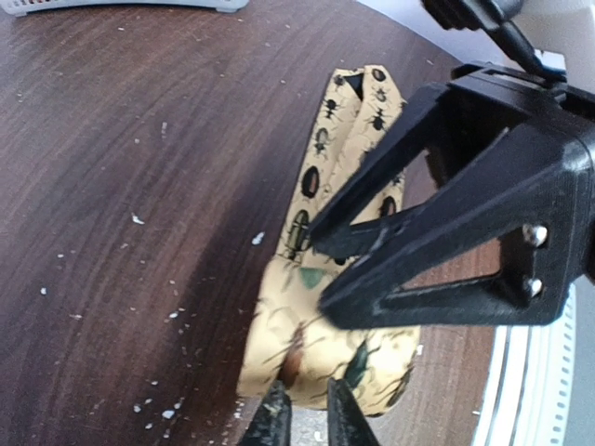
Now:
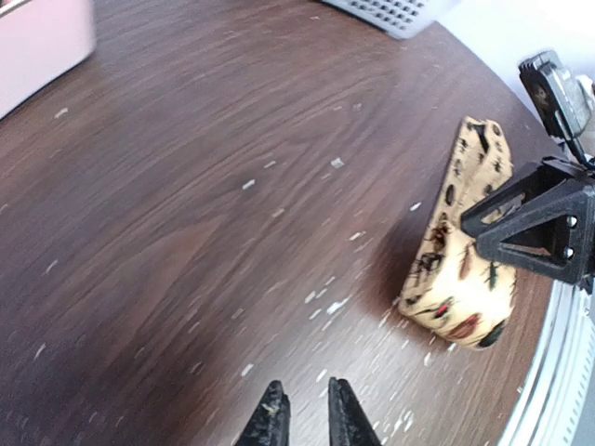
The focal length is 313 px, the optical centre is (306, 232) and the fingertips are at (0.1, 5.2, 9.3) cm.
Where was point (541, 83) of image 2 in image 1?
out of view
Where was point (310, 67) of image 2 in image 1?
[106, 98]
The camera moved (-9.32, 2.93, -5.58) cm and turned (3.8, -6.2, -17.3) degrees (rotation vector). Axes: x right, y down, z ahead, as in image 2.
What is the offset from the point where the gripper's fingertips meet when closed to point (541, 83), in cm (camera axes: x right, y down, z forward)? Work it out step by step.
Match in image 1: out of view, so can't triangulate
Depth by eye ≈ 13.6 cm
Right of the camera ≈ 14.1 cm
Down from the camera ≈ -8.9 cm
Offset = (right, down, depth) - fingertips = (14.1, -8.9, 13.6) - (0.1, 5.2, 9.3) = (14.0, -14.1, 4.3) cm
Would the fingertips close on that exact spot? no
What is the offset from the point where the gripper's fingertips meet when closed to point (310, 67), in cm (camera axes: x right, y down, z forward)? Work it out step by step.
Match in image 1: (106, 98)
Lens distortion: too large to triangulate
Depth by eye ≈ 25.1 cm
Right of the camera ≈ 0.4 cm
Down from the camera ≈ -14.6 cm
Offset = (right, down, depth) - fingertips = (0.4, -14.6, 25.1) - (0.1, 5.2, 9.3) = (0.3, -19.8, 15.8) cm
Would the fingertips close on that exact spot? no
